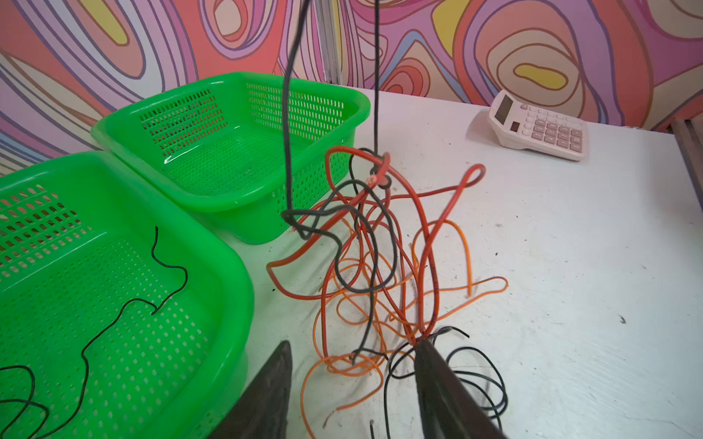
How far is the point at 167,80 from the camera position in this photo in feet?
1.437

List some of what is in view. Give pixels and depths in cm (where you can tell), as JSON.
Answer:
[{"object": "cables", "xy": [379, 246]}, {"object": "black cable", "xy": [376, 76]}, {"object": "table", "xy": [570, 265], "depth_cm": 24.7}]

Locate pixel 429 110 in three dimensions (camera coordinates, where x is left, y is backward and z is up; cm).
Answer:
(-16.1, -52.0, 20.8)

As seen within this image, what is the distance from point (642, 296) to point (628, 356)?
65mm

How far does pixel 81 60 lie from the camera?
35.3 cm

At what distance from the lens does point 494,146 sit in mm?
402

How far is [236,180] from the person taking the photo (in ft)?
1.290

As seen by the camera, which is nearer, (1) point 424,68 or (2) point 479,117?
(2) point 479,117

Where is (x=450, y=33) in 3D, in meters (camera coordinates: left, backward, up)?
(-0.208, -0.523, 0.363)

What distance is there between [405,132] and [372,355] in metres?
0.369

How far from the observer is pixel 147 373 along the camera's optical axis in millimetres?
208

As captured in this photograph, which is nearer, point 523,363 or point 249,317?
point 249,317

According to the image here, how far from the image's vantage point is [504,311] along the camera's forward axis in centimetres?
22.2

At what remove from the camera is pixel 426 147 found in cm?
42.2

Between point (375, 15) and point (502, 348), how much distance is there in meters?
0.670

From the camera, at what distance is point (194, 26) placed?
1.466 feet

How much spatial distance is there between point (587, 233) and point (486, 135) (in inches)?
8.61

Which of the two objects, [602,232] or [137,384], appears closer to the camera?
[137,384]
